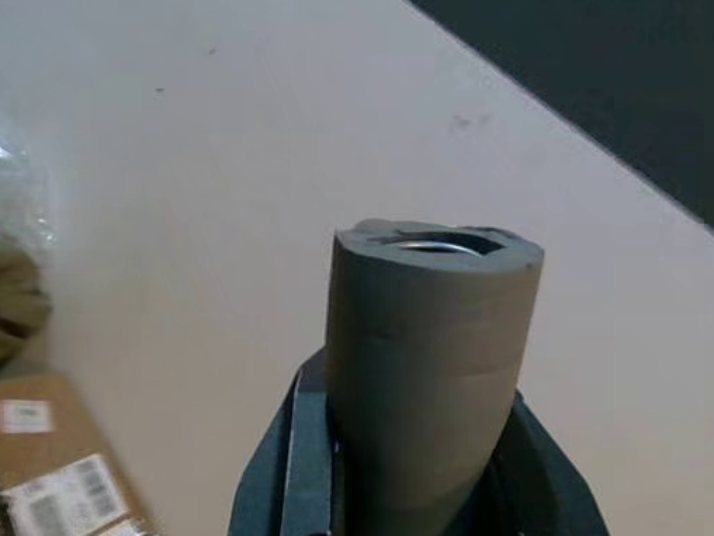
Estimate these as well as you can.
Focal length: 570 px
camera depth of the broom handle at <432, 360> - 63 mm
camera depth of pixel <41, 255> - 867 mm
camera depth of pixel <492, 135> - 652 mm
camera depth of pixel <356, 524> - 73 mm
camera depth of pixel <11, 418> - 749 mm
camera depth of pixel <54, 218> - 895 mm
